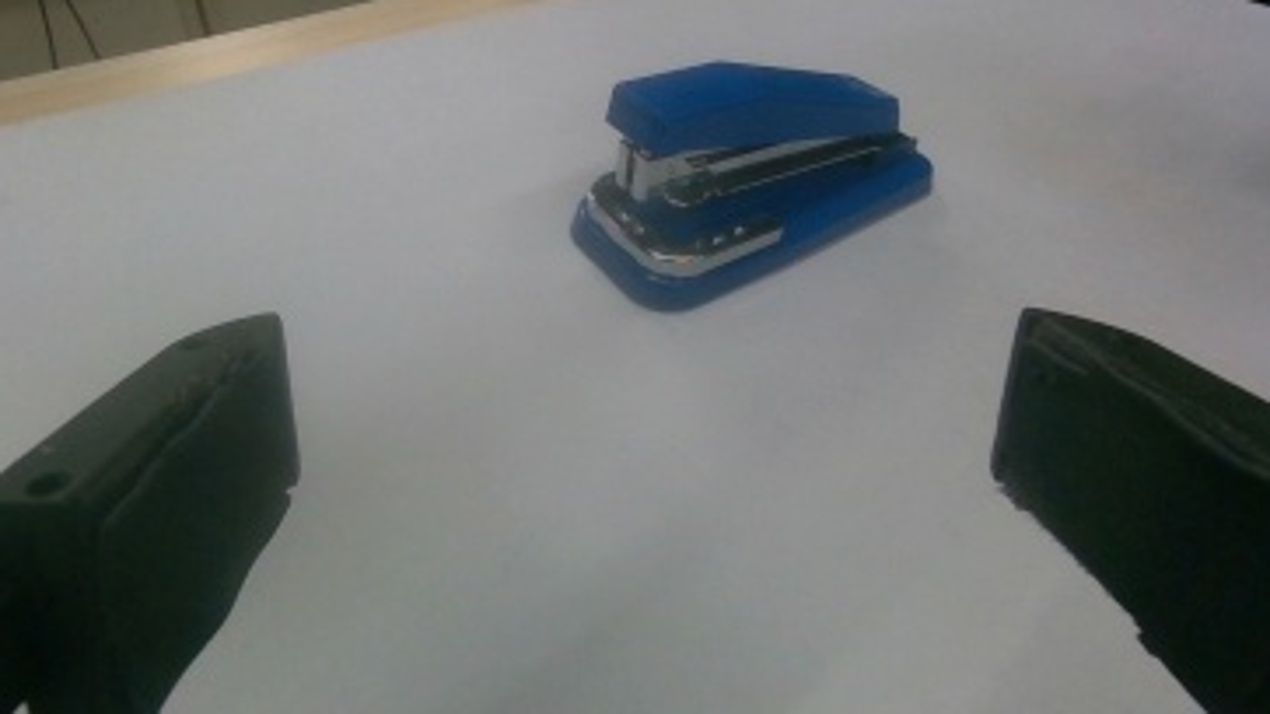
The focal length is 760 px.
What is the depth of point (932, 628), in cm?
16.0
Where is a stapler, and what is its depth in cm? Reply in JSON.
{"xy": [771, 162], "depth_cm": 24.8}
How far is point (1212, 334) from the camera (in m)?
0.229
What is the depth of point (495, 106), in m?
0.324
